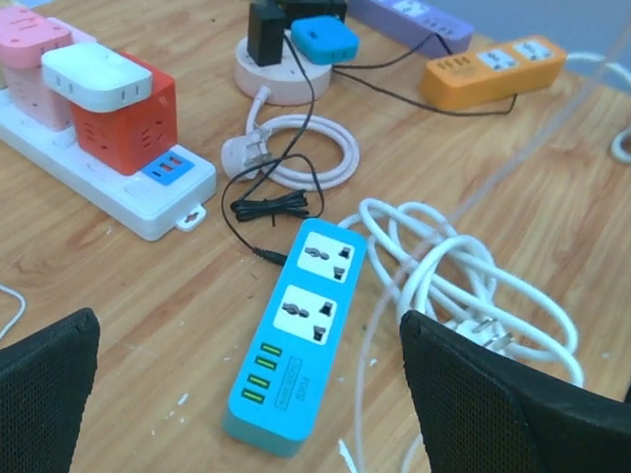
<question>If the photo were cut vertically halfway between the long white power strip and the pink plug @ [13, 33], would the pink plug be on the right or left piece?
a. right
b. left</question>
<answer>b</answer>
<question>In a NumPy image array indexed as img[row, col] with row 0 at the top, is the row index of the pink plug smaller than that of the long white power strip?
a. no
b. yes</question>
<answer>b</answer>
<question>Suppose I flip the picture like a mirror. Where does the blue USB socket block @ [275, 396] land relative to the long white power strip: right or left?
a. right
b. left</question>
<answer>b</answer>
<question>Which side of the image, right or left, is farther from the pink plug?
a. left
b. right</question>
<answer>b</answer>
